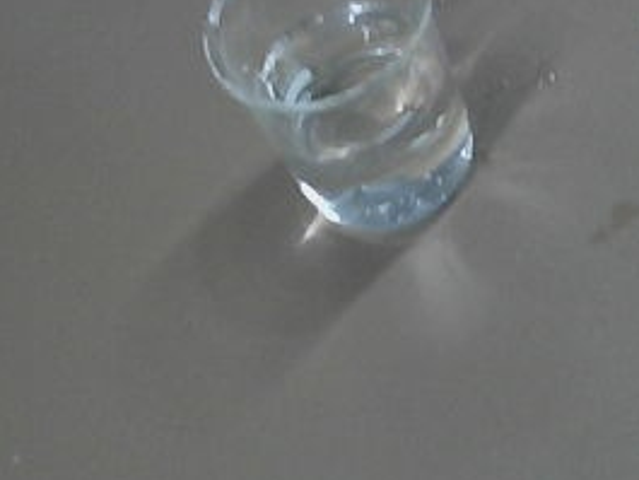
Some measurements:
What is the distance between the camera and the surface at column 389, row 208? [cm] 26.4
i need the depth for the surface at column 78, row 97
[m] 0.322
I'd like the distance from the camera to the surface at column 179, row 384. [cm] 27.1
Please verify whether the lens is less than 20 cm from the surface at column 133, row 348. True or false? False.
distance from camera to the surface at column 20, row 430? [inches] 11.0
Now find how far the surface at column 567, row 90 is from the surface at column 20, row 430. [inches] 6.3
